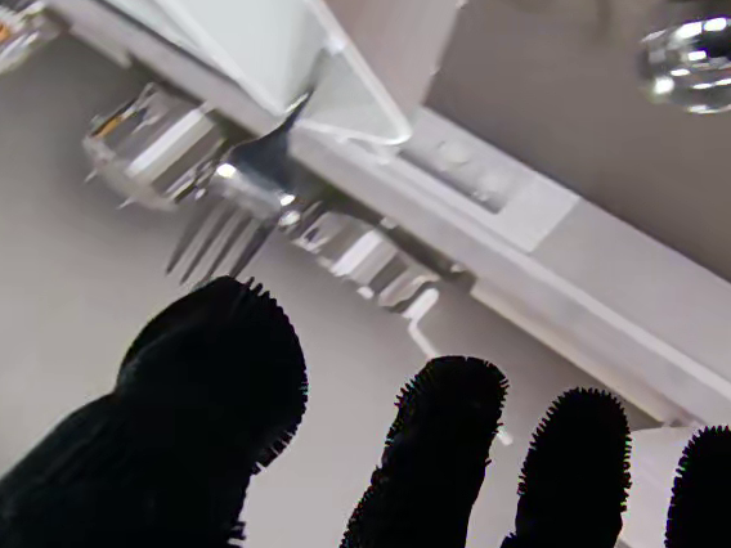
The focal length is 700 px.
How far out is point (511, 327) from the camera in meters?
0.459

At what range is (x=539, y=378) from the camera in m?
0.435

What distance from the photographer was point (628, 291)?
1.444ft

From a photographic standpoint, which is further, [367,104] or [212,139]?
[212,139]

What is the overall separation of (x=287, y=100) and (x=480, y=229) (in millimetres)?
278

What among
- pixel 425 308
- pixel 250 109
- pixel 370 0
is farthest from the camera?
pixel 250 109

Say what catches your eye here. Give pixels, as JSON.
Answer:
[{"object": "fork", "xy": [238, 193]}]

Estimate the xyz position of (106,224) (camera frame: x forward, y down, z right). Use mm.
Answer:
(602, -35, -199)

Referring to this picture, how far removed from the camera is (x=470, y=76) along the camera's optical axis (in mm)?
443

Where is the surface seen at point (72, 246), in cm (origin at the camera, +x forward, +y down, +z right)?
(60.2, -1.8, -22.5)

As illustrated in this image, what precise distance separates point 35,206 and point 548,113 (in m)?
0.437

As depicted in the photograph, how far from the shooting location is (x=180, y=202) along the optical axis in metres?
0.589

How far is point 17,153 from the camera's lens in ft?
2.211

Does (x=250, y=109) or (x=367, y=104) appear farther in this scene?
(x=250, y=109)

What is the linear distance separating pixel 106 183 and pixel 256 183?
1.387 ft

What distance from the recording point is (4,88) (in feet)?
2.378

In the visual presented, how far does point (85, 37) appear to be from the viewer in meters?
0.730

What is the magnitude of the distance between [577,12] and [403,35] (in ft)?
0.453
